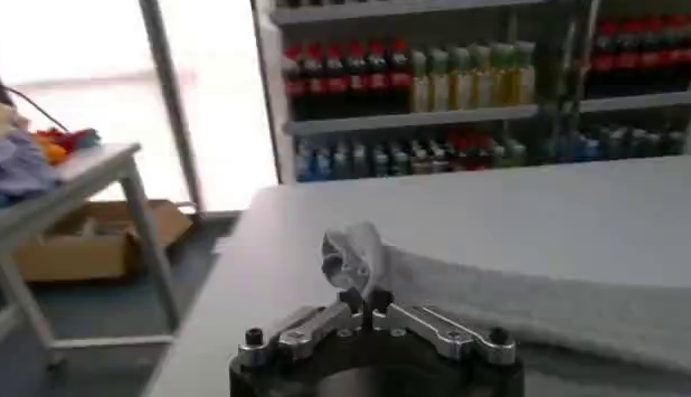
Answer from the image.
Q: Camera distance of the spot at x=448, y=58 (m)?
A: 1.28 m.
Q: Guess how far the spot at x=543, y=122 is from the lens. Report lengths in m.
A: 1.28 m.
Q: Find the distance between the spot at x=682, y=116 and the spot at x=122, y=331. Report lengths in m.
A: 2.39 m.
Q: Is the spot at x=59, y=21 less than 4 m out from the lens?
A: Yep.
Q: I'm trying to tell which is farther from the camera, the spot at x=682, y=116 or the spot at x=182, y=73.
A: The spot at x=182, y=73.
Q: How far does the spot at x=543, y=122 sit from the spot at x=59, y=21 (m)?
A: 2.22 m.
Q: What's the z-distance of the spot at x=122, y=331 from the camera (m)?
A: 1.44 m.
